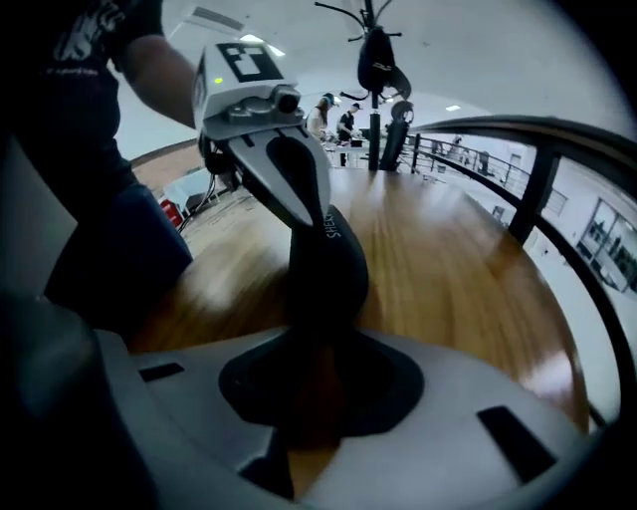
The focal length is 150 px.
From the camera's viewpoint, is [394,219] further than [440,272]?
Yes

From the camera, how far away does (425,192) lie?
36.8 centimetres

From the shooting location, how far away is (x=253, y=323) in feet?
0.41

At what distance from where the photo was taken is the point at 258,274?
0.570 feet

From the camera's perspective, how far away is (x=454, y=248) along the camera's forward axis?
0.19 meters

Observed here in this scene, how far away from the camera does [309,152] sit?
13.1 centimetres

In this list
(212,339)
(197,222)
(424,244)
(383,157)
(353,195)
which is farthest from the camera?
(197,222)

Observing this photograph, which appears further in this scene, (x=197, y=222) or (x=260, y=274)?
(x=197, y=222)

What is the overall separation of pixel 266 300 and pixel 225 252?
0.12 metres

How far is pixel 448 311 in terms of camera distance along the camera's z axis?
12.0 centimetres

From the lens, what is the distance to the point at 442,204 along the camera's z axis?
30.8 centimetres

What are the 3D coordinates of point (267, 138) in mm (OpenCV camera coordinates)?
(-47, -94, 106)

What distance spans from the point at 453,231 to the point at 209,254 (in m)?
0.42

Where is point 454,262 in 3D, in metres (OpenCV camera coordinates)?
(0.181, 0.018, 0.167)

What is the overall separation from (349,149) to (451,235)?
1956 mm

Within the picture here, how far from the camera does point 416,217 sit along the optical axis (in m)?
0.26

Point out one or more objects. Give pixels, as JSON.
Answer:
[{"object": "glasses case", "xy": [333, 264]}]

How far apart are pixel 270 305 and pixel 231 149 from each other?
141 mm
